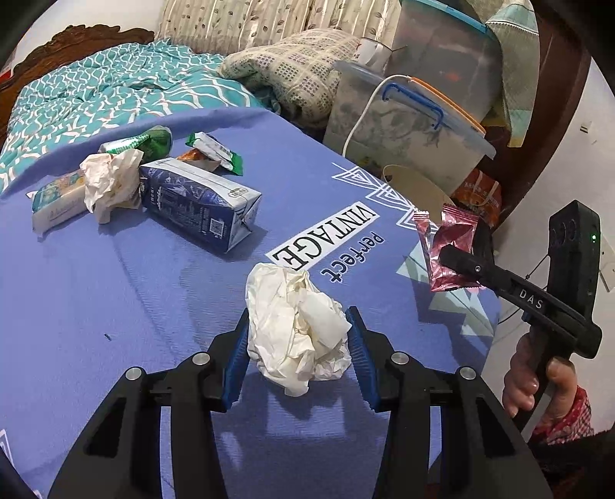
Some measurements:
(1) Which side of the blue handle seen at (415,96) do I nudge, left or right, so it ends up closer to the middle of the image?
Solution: right
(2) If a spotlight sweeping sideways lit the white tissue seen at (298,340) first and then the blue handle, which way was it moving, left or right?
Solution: right
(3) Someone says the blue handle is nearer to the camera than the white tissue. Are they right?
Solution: no
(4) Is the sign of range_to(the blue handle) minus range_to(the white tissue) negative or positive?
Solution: positive
